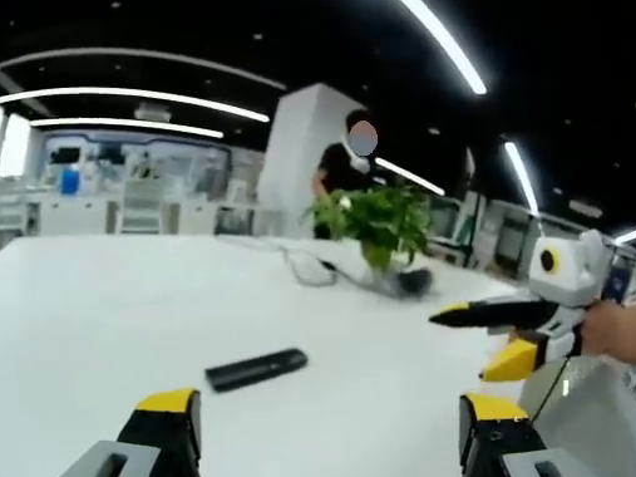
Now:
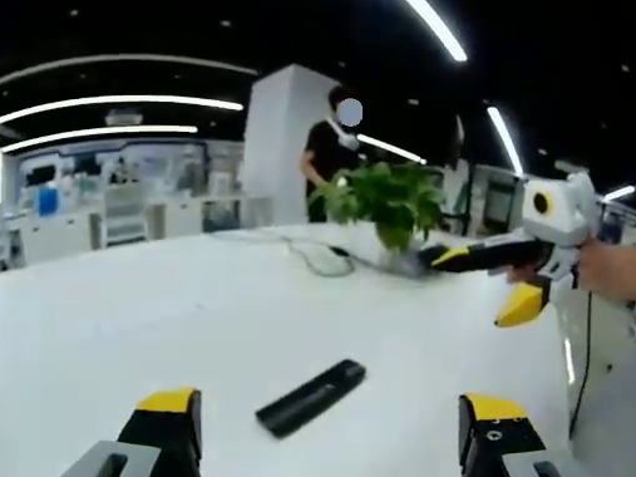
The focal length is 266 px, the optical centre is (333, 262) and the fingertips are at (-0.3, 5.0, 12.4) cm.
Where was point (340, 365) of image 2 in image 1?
[288, 352]
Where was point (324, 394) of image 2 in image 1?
[265, 371]
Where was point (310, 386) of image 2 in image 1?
[256, 361]
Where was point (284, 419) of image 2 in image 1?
[228, 381]
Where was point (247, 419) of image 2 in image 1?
[199, 376]
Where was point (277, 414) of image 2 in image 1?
[224, 376]
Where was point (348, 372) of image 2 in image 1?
[293, 359]
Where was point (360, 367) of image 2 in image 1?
[304, 356]
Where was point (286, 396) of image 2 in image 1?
[234, 364]
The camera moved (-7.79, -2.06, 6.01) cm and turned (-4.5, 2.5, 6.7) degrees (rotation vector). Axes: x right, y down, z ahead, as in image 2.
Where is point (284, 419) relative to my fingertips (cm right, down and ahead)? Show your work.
Match in image 1: (228, 381)
Lens distortion: too large to triangulate
Depth ≈ 23.0 cm
Right of the camera ≈ -5.0 cm
Down from the camera ≈ 15.8 cm
Offset = (right, down, depth) - fingertips = (-5.0, 15.8, 23.0) - (-0.3, 5.0, 12.4) = (-4.7, 10.8, 10.6) cm
Between the fingers? no
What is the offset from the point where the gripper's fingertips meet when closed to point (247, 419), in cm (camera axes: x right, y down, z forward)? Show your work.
Match in image 1: (199, 376)
Lens distortion: noticeable, but triangulation still works here
Corrected for the turn = (199, 376) rotated by (4.5, -2.5, -6.7) degrees = (202, 369)
Disparity in y = 369 - 419 = -50 px
Pixels from centre = 369 - 262 = 107 px
Depth = (focal length · move down - pixels from centre · move ahead) / disparity = (266 · (-2.06) - 107 · 6.01) / (-50) = (-547.96 - 643.07) / (-50) = -1191.03 / (-50) = 23.8 cm
Right of the camera ≈ -9.2 cm
Down from the camera ≈ 16.8 cm
Offset = (right, down, depth) - fingertips = (-9.2, 16.8, 23.8) - (-0.3, 5.0, 12.4) = (-8.9, 11.8, 11.4) cm
Between the fingers? no
